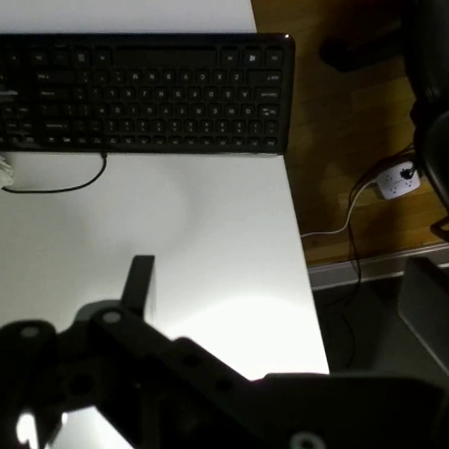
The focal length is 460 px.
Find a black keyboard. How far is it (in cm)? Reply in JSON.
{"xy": [15, 92], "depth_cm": 53.2}
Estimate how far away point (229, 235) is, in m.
0.651
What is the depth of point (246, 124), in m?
0.533
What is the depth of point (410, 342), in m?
1.219
